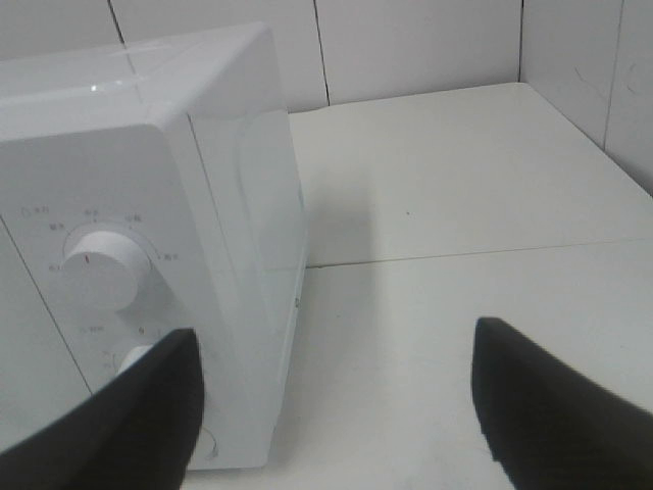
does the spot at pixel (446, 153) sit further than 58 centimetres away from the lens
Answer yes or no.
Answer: yes
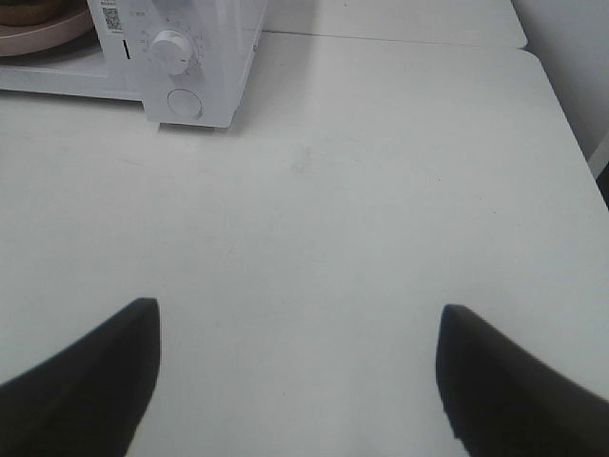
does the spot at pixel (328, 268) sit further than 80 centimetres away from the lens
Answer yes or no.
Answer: no
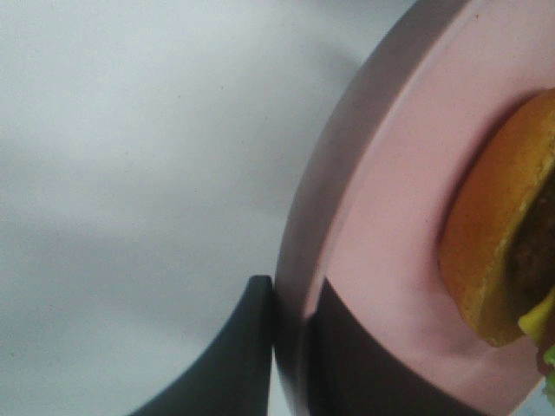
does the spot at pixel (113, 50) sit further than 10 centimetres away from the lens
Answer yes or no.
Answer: yes
